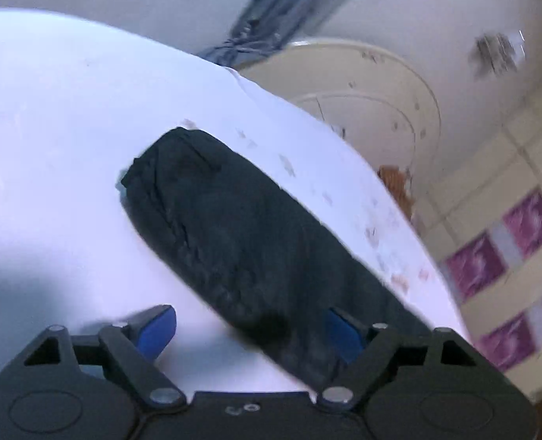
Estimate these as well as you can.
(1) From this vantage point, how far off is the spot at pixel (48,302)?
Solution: 116 mm
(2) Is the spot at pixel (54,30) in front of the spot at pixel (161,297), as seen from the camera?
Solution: no
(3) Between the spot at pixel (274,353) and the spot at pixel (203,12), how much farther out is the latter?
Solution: 469 mm
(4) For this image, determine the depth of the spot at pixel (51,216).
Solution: 142 mm
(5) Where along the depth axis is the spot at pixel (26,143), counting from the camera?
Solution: 151 mm
